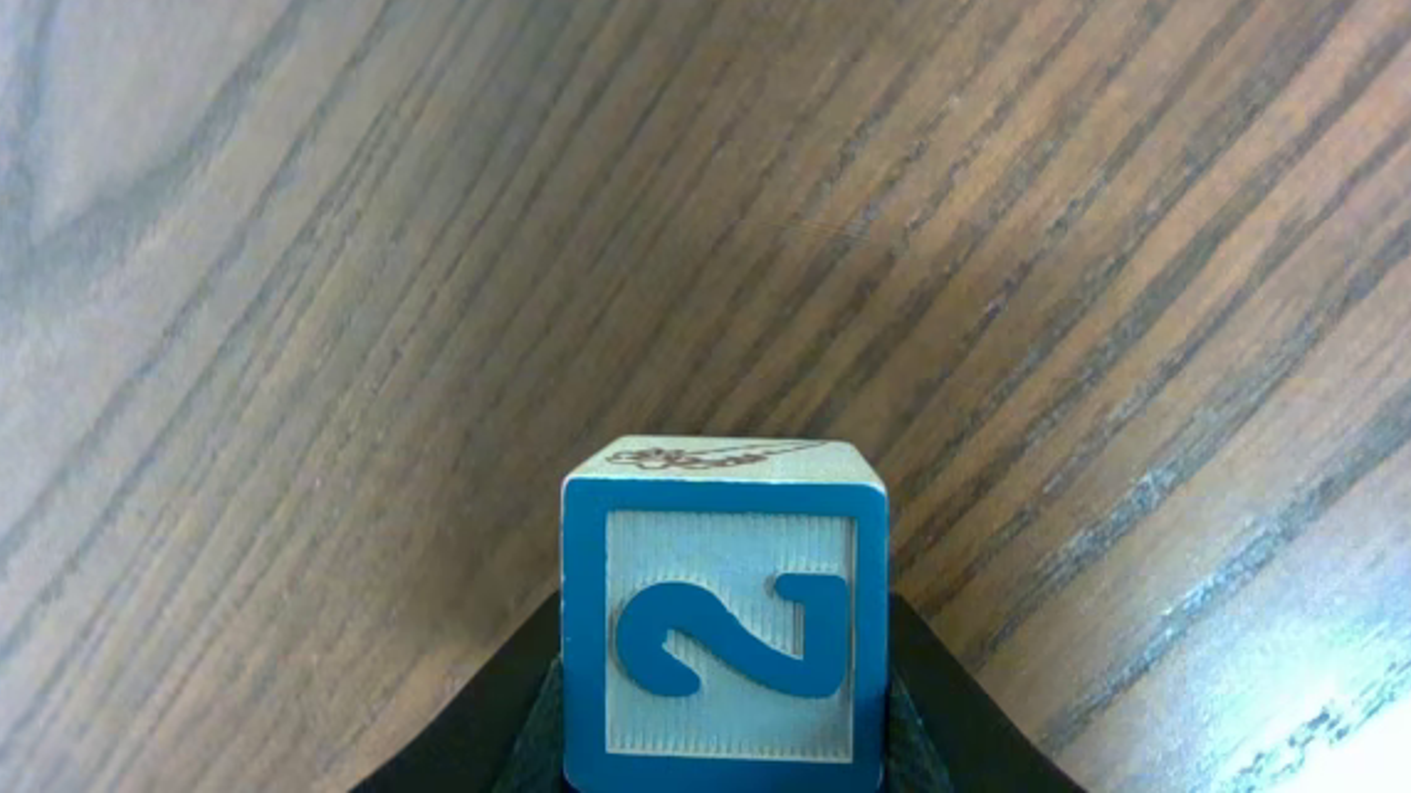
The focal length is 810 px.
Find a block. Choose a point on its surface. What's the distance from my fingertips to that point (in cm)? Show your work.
Where the fingertips would meet: at (708, 633), depth: about 9.5 cm
Block: at (725, 529), depth: about 7.2 cm
Forward = object depth - fingertip depth = 7.2 - 9.5 = -2.3 cm
Right of the fingertips: about 0.2 cm
Down from the fingertips: about -1.8 cm
Distance = sqrt(forward^2 + right^2 + down^2) = sqrt((-2.3)^2 + 0.2^2 + (-1.8)^2) = 2.9 cm
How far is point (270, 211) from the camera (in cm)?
13.3
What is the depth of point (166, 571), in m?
0.141
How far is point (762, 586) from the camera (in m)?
0.072
